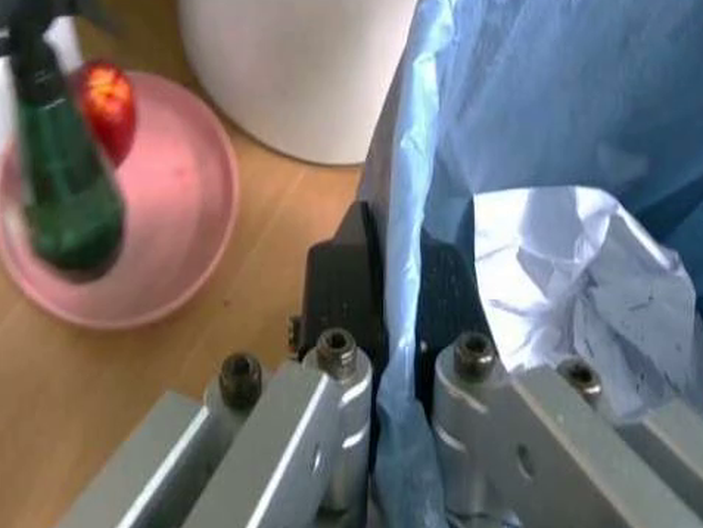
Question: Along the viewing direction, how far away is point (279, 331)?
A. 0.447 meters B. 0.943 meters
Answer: A

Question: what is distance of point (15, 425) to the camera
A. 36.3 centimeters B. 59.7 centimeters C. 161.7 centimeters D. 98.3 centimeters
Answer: A

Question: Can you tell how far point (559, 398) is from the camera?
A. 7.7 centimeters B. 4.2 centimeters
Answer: A

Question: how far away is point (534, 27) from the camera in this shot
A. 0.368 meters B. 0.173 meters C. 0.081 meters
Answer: B

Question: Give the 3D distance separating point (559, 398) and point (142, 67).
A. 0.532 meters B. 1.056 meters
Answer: A

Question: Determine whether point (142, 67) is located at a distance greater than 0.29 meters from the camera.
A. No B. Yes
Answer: B

